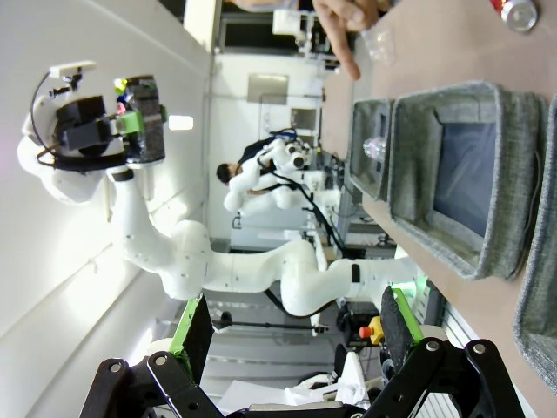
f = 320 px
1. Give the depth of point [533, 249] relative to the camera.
Roughly 196mm
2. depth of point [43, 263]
Roughly 1593mm
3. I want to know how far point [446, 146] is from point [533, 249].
Roughly 329mm
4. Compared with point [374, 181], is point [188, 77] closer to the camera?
No
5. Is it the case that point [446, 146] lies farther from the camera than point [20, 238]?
No
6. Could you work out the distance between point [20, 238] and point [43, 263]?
Roughly 258mm
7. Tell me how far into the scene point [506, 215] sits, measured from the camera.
Roughly 271mm
